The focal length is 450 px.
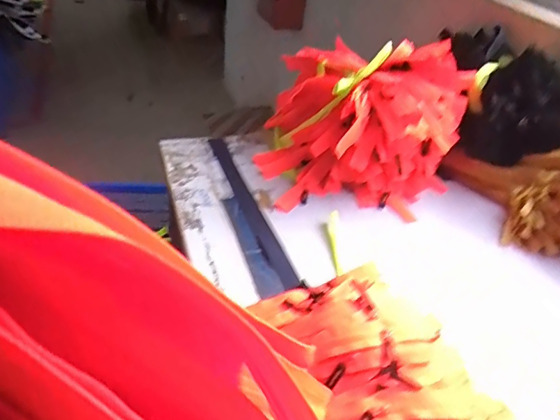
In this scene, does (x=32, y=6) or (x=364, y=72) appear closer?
(x=364, y=72)

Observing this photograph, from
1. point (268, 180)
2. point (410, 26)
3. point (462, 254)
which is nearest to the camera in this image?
point (462, 254)

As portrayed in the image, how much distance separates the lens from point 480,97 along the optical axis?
3.349ft

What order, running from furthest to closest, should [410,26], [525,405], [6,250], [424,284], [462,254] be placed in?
[410,26] → [462,254] → [424,284] → [525,405] → [6,250]

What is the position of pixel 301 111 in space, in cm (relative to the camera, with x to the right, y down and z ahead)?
(5.0, -22.8, 103.5)

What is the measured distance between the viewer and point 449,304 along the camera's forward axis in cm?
73.5

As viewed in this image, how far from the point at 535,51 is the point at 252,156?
26.24 inches

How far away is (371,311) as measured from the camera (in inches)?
23.65

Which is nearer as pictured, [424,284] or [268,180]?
[424,284]

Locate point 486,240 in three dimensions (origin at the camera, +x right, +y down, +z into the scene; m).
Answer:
(0.408, 0.060, 0.884)

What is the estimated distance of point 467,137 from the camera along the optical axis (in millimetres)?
1004

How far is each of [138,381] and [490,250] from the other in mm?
879

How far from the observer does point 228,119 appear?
2.82 m

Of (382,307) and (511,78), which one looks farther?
(511,78)

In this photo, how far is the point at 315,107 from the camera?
101.3cm

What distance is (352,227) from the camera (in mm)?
869

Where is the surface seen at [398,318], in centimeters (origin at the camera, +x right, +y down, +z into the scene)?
(16.5, 15.0, 62.1)

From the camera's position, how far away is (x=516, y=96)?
0.93 meters

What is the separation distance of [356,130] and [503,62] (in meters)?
0.43

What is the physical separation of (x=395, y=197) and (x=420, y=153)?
0.11 m

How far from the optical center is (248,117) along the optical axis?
9.037 ft

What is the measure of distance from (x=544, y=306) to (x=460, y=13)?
1629 mm

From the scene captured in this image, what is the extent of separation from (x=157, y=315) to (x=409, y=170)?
90.9 centimetres
